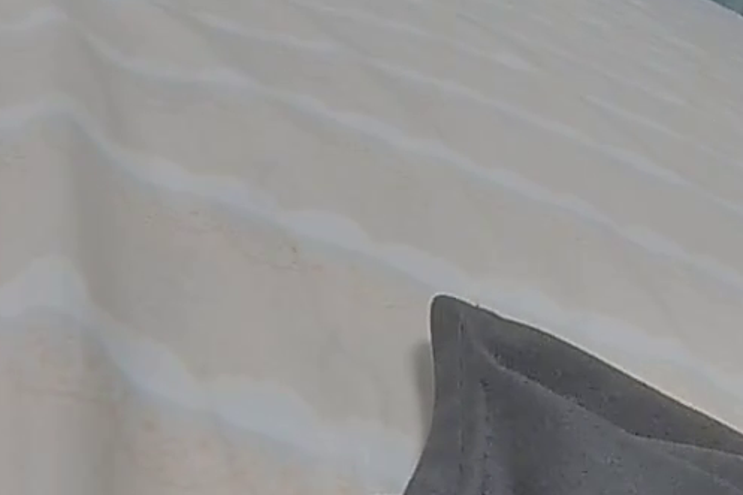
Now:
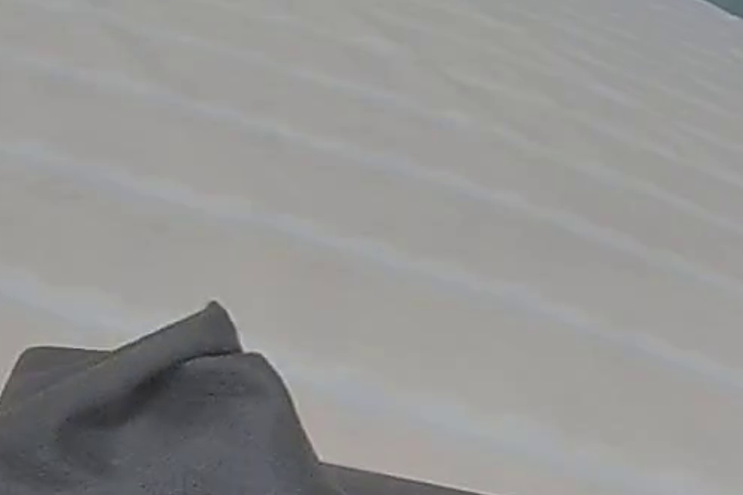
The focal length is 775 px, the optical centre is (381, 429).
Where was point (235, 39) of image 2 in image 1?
[671, 120]
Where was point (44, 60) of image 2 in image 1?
[563, 126]
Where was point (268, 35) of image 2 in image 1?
[686, 117]
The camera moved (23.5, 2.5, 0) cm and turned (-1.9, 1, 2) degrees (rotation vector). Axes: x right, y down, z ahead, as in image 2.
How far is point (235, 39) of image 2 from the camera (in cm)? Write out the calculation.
Match in image 1: (671, 120)
Lens distortion: too large to triangulate
Depth ≈ 40.7 cm
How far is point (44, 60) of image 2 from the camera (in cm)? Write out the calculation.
Match in image 1: (563, 126)
Lens distortion: too large to triangulate
Depth ≈ 33.4 cm
